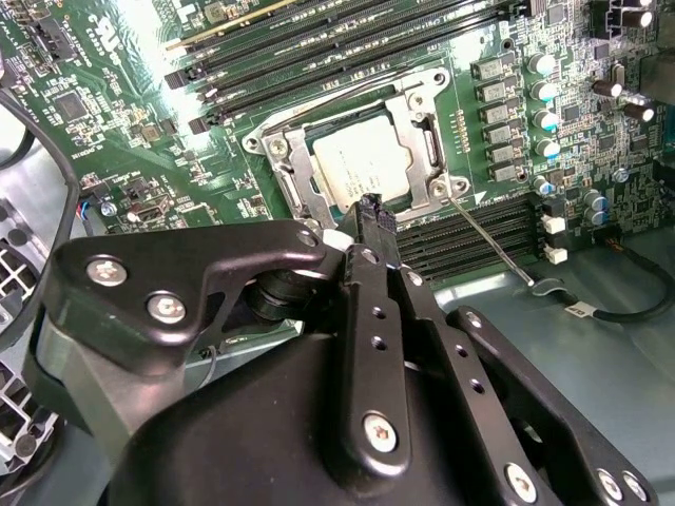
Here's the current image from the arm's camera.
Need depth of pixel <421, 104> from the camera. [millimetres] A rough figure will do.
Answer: Approximately 193 mm.
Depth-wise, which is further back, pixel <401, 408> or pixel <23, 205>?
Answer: Pixel <23, 205> is the more distant one.
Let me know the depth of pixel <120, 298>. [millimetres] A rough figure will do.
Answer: Around 69 mm.
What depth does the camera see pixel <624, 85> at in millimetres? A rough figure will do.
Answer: The camera is 195 mm from pixel <624, 85>.
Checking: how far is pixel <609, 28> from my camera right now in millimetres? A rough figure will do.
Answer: I'd say 174 mm.
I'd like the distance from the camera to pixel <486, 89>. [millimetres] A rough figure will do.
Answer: Pixel <486, 89> sits about 188 mm away.
